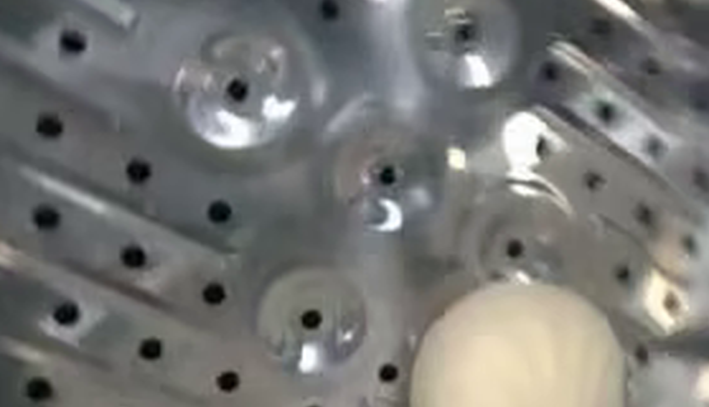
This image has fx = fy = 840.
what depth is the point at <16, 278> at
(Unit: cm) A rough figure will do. around 25 centimeters
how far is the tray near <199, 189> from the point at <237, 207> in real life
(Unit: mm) around 12 millimeters
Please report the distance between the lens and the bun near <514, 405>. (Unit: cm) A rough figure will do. around 24 centimeters
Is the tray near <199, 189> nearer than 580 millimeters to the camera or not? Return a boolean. true
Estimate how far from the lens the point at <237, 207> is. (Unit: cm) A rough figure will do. around 26 centimeters
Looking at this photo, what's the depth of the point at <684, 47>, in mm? around 285 millimeters
